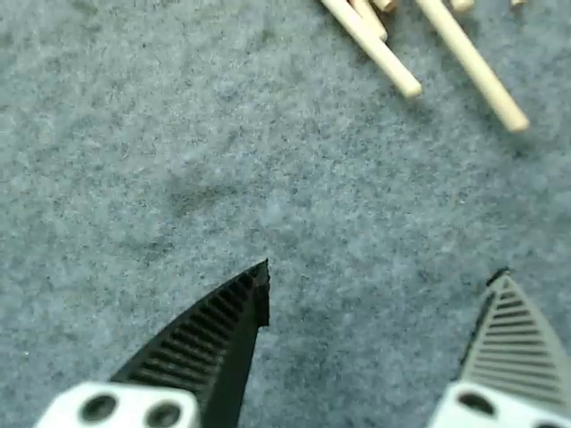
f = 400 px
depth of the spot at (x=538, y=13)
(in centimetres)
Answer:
12.7 centimetres
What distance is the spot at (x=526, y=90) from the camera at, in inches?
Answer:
5.0 inches
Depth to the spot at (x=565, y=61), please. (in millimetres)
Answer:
125 millimetres
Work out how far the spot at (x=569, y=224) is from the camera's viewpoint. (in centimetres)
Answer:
12.2 centimetres
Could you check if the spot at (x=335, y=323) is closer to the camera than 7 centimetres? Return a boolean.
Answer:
False
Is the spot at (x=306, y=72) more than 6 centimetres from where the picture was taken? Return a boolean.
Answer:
True
